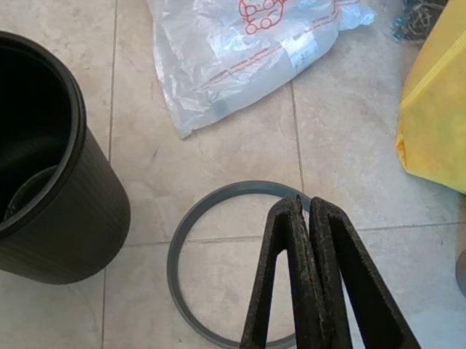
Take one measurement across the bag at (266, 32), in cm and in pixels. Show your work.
Actual span ≈ 36.2 cm
Opposite edges: (153, 53), (372, 13)
Span in the image = √((372 - 153)² + (53 - 13)²) = 223 px
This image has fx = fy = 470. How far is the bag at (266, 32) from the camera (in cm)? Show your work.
Distance from the camera = focal length · actual span / span in the image = 470 · 36.2 / 223 = 76.3 cm
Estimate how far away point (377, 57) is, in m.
0.790
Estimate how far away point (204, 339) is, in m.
0.664
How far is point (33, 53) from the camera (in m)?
0.496
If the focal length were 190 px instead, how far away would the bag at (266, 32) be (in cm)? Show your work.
Distance from the camera = focal length · actual span / span in the image = 190 · 36.2 / 223 = 30.8 cm
